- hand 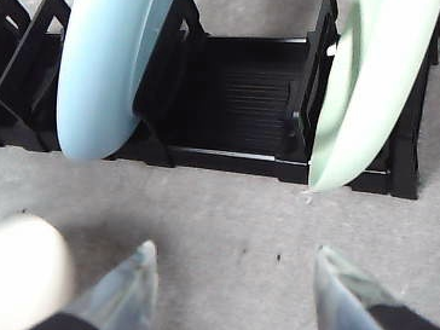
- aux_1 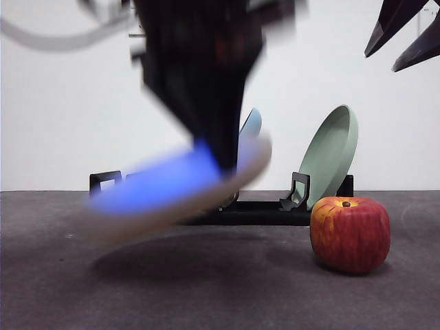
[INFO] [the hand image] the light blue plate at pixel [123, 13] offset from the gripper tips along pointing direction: 0.172 m
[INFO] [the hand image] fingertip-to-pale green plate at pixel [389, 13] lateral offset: 0.059 m right
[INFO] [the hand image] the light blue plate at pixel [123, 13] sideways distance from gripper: 0.057 m left
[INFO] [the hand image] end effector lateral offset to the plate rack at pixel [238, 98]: 0.003 m right
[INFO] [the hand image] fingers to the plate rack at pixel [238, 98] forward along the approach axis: 0.300 m
